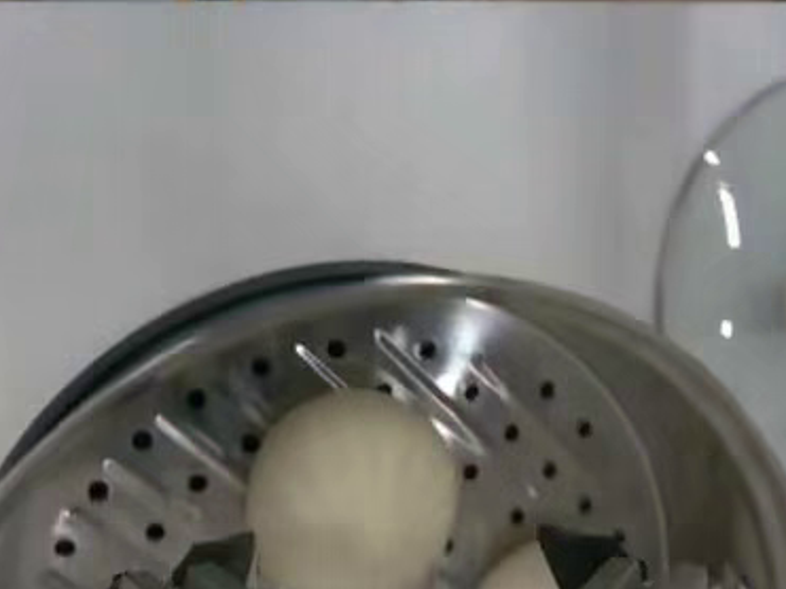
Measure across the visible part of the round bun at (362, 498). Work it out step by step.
True size ≈ 7.3 cm
Endpoints: (246, 498), (460, 498)
Size in pixels = 460 - 246 = 214 px
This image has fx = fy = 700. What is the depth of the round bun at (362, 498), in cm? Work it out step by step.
Depth = focal length × true size / size in pixels = 700 × 7.3 / 214 = 23.9 cm
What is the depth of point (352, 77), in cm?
38.7
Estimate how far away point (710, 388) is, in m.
0.213
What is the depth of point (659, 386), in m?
0.263
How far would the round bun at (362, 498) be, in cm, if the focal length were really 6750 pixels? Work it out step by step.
Depth = focal length × true size / size in pixels = 6750 × 7.3 / 214 = 230.3 cm
